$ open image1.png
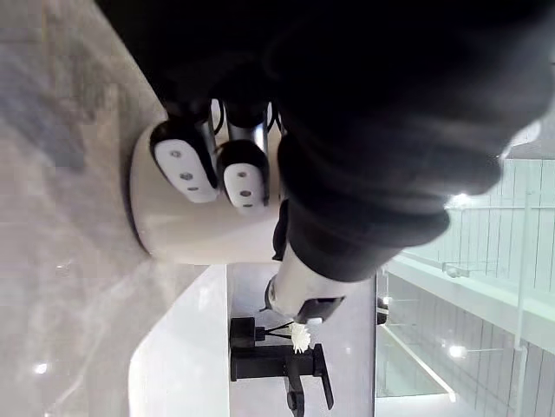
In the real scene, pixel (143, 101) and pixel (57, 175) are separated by 0.076 m, point to point.
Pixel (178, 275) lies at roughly 0.212 m from the camera.
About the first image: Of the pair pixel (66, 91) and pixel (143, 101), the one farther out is pixel (143, 101).
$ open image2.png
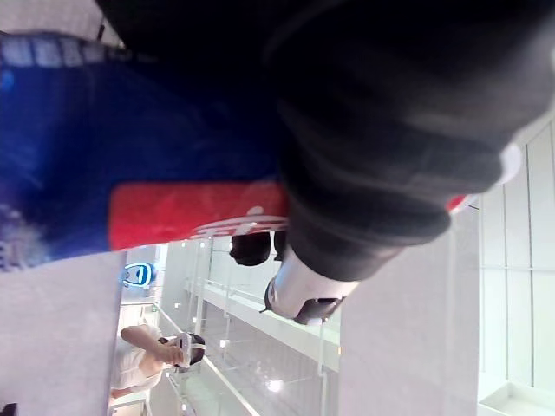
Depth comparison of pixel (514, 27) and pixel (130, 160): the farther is pixel (130, 160).
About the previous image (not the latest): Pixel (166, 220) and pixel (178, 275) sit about 0.080 m from each other.
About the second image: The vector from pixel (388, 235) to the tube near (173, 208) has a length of 0.067 m.
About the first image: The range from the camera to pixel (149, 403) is 0.164 m.
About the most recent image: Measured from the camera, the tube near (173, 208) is 0.080 m away.
